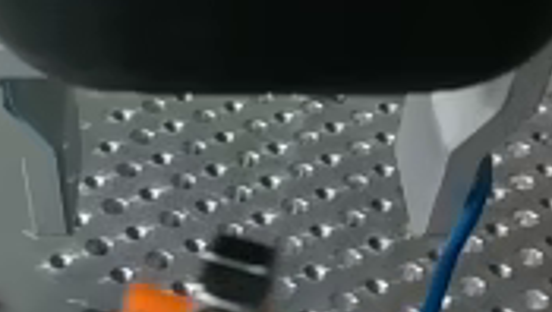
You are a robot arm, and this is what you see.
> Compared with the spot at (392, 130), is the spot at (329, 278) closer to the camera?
Yep.
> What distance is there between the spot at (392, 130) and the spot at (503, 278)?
0.079 metres.
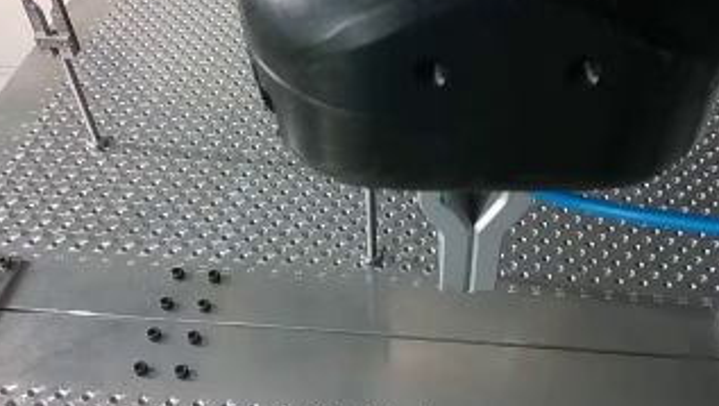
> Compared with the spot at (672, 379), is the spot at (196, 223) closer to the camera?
Nope.
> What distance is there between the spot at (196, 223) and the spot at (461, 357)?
0.267 metres.
